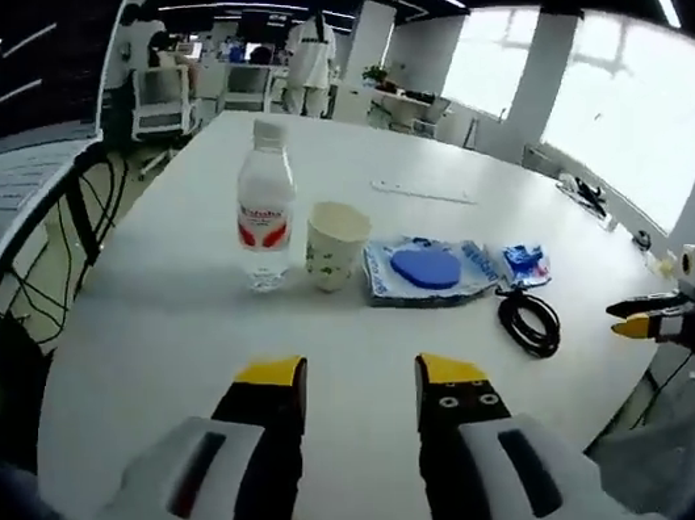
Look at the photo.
<question>Suppose the small blue packet at (524,263) and the paper cup swapped spots. In the image, which side of the paper cup would the small blue packet at (524,263) then be on: left or right?</question>
<answer>Left</answer>
<question>If the paper cup tows the small blue packet at (524,263) behind it, which way is the pair heading in the image, right or left?</question>
<answer>Left</answer>
